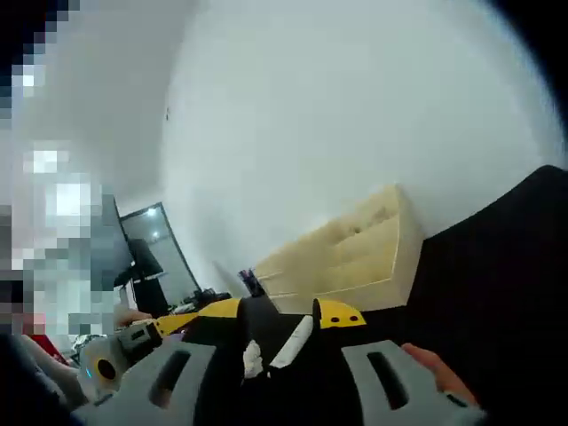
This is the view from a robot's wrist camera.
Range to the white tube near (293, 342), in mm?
It's roughly 253 mm from the lens.
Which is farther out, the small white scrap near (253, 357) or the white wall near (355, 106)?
My answer is the white wall.
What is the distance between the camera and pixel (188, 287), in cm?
230.0 cm from the camera.
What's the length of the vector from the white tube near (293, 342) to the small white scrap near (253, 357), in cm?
The distance is about 7.7 cm.
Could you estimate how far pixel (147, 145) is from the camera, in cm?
About 154.3 cm from the camera.
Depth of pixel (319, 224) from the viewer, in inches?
It's roughly 21.6 in from the lens.
